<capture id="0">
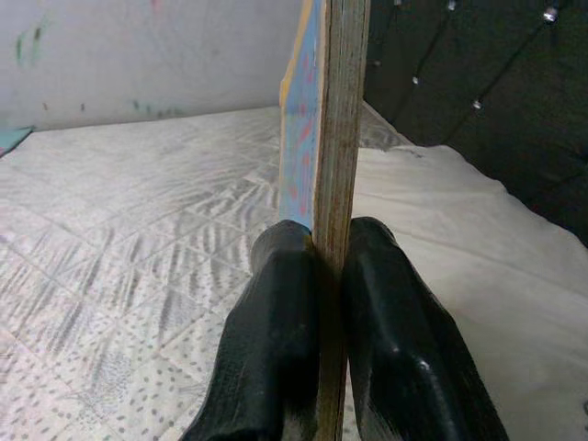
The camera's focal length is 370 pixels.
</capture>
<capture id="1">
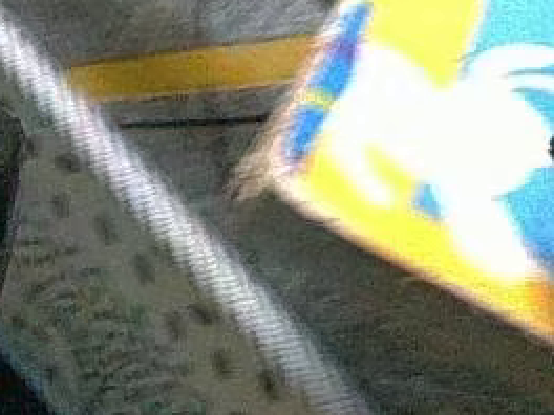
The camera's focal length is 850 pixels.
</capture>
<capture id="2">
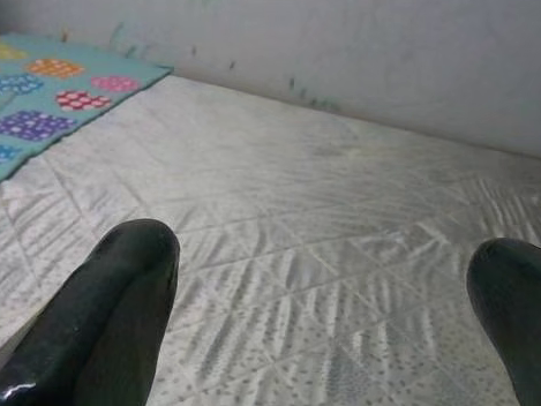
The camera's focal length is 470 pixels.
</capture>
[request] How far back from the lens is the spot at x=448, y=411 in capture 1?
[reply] 15.6 cm
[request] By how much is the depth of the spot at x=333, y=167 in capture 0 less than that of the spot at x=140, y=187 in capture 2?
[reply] 77.9 cm
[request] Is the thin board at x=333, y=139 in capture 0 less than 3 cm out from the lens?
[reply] no
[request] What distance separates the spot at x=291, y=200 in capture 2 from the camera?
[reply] 90.9 cm
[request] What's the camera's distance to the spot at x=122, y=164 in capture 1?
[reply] 18.7 cm
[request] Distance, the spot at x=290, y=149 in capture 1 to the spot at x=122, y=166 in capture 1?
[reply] 8.7 cm
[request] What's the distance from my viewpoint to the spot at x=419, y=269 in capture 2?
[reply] 78.1 cm
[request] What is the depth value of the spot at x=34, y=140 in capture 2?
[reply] 95.2 cm
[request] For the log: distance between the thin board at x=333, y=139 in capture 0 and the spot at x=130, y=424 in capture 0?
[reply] 49.7 cm
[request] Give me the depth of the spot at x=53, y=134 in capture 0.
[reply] 130.3 cm
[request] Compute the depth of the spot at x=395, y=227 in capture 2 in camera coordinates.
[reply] 88.5 cm
